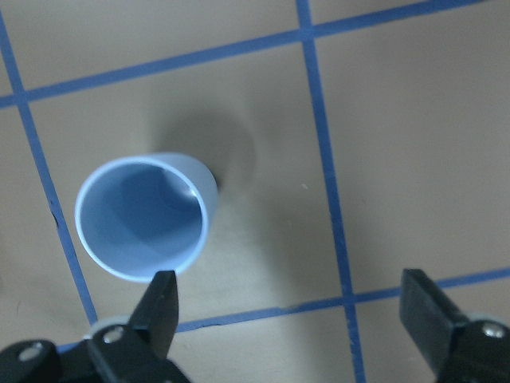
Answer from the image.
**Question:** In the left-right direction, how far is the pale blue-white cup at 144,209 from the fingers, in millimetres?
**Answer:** Left: 108 mm.

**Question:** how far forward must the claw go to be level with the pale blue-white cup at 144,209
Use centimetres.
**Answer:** 13.8 cm.

